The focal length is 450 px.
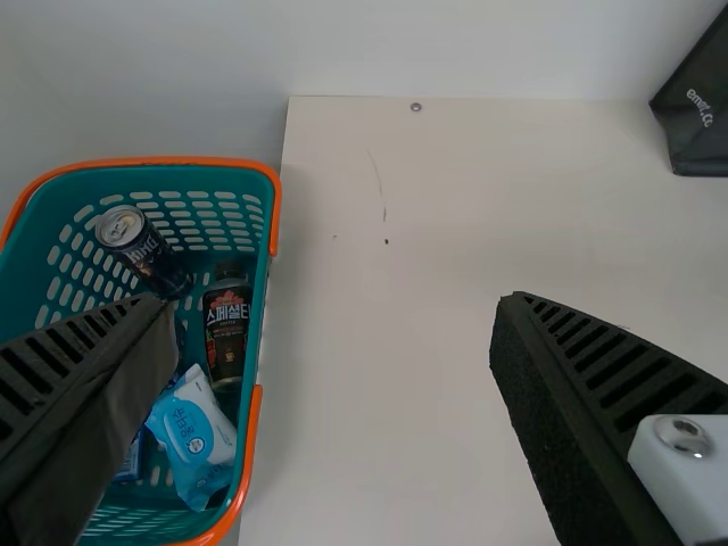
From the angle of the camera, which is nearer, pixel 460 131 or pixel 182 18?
pixel 182 18

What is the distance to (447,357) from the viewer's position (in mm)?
441

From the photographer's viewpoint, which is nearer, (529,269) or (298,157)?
(529,269)

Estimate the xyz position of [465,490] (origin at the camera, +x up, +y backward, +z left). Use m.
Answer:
(-0.198, -0.388, -0.090)

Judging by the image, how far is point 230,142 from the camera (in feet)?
2.191

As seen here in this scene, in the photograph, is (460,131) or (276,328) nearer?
(276,328)

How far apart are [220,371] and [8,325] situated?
205 mm

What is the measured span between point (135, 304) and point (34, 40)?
1.983 feet

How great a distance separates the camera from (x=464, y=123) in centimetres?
57.3

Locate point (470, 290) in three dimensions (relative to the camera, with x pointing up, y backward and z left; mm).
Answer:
(-26, -473, -113)

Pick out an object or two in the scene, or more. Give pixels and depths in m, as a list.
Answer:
- dark bottle [228, 324]: 0.526 m
- can [146, 253]: 0.506 m
- basket [245, 391]: 0.361 m
- blue-white pack [197, 436]: 0.482 m

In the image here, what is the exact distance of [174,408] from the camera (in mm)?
497

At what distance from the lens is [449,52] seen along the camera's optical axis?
53.3 cm

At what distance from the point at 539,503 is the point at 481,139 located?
40.9cm

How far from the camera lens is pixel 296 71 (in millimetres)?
557

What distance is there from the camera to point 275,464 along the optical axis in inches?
15.60

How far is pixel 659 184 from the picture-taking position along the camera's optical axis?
0.535 m

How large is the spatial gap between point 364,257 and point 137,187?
0.280m
